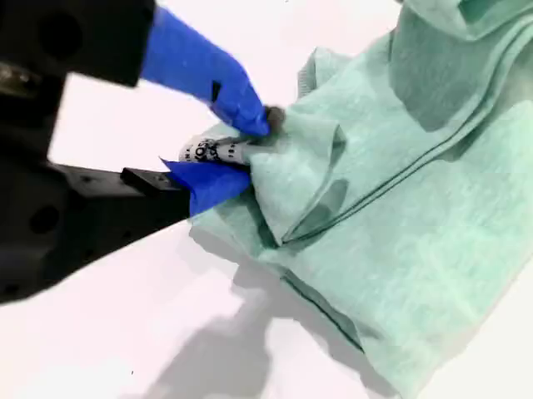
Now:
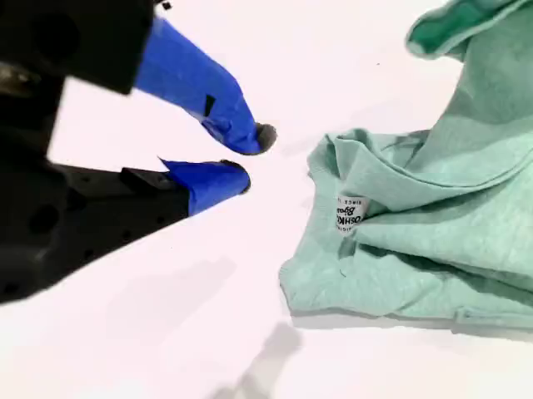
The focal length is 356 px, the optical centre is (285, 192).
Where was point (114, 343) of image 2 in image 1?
[15, 329]
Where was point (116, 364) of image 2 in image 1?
[15, 348]
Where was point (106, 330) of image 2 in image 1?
[7, 317]
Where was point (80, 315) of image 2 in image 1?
out of view
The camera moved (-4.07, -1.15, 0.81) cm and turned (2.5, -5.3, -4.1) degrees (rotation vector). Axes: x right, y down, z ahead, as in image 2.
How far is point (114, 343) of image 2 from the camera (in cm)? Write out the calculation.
Match in image 1: (15, 329)
Lens distortion: too large to triangulate
Depth by eye ≈ 20.8 cm
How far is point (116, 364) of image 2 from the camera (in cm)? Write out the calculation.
Match in image 1: (15, 348)
Lens distortion: too large to triangulate
Depth by eye ≈ 19.8 cm
